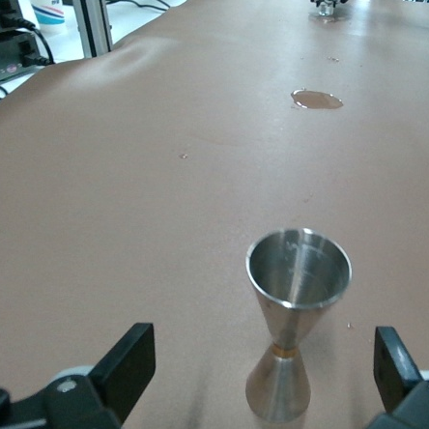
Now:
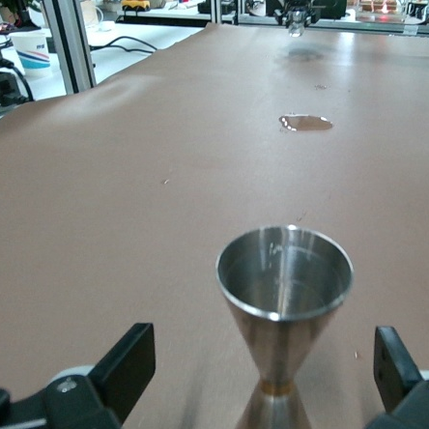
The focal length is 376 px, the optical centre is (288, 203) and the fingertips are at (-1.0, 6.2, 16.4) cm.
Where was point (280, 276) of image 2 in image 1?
[294, 267]
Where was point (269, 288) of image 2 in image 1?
[284, 275]
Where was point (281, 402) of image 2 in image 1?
[287, 362]
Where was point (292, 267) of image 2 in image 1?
[304, 261]
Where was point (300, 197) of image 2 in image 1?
[309, 178]
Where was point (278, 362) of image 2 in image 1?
[288, 333]
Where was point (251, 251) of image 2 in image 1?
[272, 248]
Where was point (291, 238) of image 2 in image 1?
[306, 239]
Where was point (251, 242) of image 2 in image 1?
[273, 241]
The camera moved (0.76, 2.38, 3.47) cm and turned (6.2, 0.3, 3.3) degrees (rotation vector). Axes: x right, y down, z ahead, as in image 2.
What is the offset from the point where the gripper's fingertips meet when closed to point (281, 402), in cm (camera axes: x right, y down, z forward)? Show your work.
In image 1: (287, 362)
Lens distortion: small
Without the rotation = (287, 362) rotated by (-6.2, -0.3, -3.3) degrees = (296, 412)
Parallax in x = 296 − 281 = 15 px
Pixels from centre = 296 − 288 = 8 px
Depth = (focal length × move right − pixels from centre × move ahead) / parallax = (376 × 0.76 − 8 × 3.47) / 15 = (285.76 − 27.76) / 15 = 258 / 15 = 17.2 cm
Right of the camera = (x − centre x) × depth / focal length = (281 − 288) × 17.2 / 376 = -0.3 cm
Down from the camera = (y − centre y) × depth / focal length = (402 − 203) × 17.2 / 376 = 9.1 cm
Offset = (right, down, depth) − fingertips = (-0.3, 9.1, 17.2) − (-1.0, 6.2, 16.4) = (0.7, 2.9, 0.8) cm
Between the fingers? no
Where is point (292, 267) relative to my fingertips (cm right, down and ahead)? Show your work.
In image 1: (304, 261)
Lens distortion: small
Without the rotation = (304, 261) rotated by (-6.2, -0.3, -3.3) degrees = (307, 302)
Parallax in y = 302 − 267 = 35 px
Pixels from centre = 302 − 203 = 99 px
Depth = (focal length × move down − pixels from centre × move ahead) / parallax = (376 × 2.38 − 99 × 3.47) / 35 = (894.88 − 343.53) / 35 = 551.35 / 35 = 15.8 cm
Right of the camera = (x − centre x) × depth / focal length = (292 − 288) × 15.8 / 376 = 0.2 cm
Down from the camera = (y − centre y) × depth / focal length = (267 − 203) × 15.8 / 376 = 2.7 cm
Offset = (right, down, depth) − fingertips = (0.2, 2.7, 15.8) − (-1.0, 6.2, 16.4) = (1.2, -3.5, -0.6) cm
Between the fingers? no
